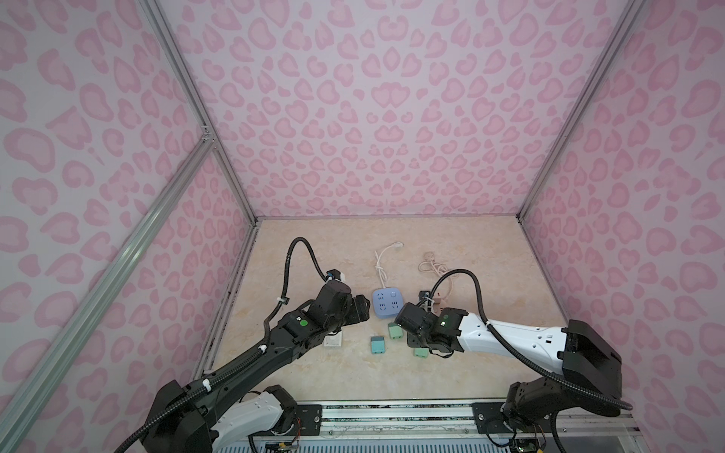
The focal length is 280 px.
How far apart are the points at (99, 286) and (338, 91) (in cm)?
77.8
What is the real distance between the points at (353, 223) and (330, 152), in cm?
31.6
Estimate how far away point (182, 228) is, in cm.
84.6
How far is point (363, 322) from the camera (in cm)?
71.3
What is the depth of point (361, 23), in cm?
75.5
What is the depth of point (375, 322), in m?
0.929
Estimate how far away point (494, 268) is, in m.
1.068
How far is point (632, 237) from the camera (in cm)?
75.7
